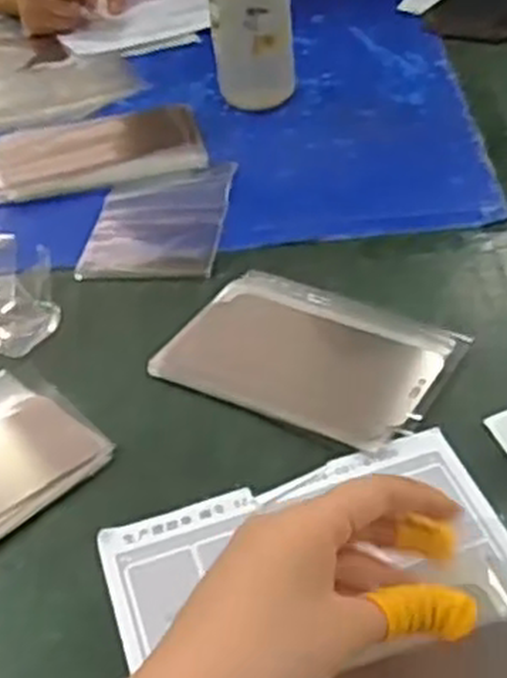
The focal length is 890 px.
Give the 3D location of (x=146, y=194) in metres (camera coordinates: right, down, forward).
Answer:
(-0.087, -0.119, 0.758)

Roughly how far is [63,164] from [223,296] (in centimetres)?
24.1

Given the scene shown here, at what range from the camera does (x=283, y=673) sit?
293 mm

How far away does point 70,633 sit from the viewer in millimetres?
450

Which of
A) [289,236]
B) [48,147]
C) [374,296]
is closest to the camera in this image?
[374,296]

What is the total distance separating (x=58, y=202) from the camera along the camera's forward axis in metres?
0.754

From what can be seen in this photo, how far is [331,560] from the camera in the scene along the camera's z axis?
0.319m

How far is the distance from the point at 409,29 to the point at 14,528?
69.2cm

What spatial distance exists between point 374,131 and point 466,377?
1.055 ft

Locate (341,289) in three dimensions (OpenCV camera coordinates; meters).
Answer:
(0.063, -0.035, 0.637)

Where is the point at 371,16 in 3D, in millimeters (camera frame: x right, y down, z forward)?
(128, -346, 991)

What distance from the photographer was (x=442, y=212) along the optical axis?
0.699 meters

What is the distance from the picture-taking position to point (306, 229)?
2.288ft

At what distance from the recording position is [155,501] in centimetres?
50.8

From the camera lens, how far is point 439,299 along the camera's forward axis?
61.0cm

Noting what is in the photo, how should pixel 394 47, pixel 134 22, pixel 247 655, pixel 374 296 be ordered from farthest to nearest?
pixel 134 22 > pixel 394 47 > pixel 374 296 > pixel 247 655

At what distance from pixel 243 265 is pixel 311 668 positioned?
0.410 metres

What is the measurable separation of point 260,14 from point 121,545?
1.644 ft

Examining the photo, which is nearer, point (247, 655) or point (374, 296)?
point (247, 655)

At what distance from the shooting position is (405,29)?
0.958 m

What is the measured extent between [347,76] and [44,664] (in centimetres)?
63.2

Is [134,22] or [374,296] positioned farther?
[134,22]

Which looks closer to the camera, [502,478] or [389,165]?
[502,478]
